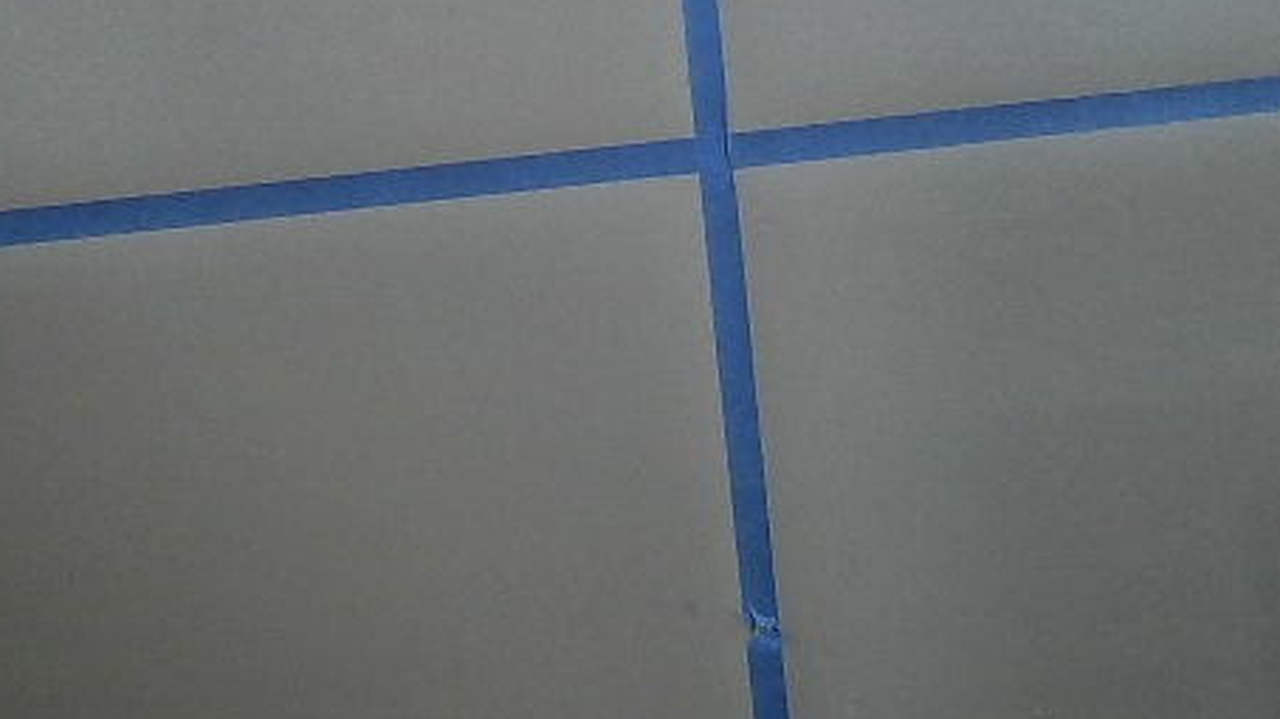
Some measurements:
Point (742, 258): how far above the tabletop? 0.0 cm
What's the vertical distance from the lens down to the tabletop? 37.0 cm
